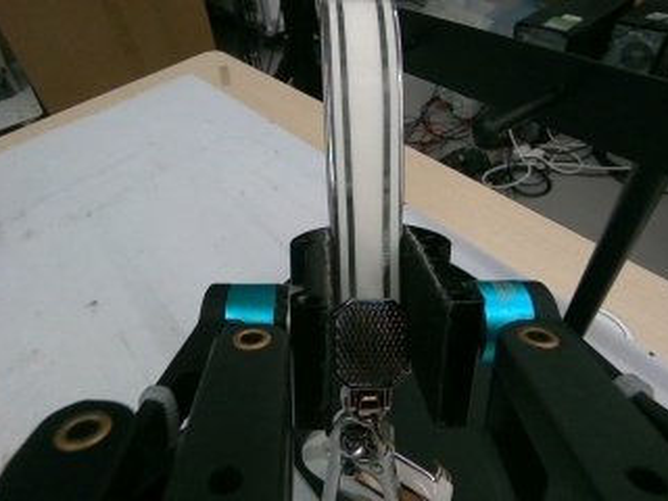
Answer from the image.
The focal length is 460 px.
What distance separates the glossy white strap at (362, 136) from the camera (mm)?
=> Close to 90 mm.
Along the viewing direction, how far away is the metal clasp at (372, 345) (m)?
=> Somewhere near 0.095 m.
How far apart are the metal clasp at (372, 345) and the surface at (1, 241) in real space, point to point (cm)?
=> My estimate is 43.8 cm.
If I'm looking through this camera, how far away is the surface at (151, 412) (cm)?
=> Somewhere near 6.1 cm.
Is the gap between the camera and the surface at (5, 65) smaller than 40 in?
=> No.
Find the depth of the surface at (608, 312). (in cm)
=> Somewhere near 32.9 cm.
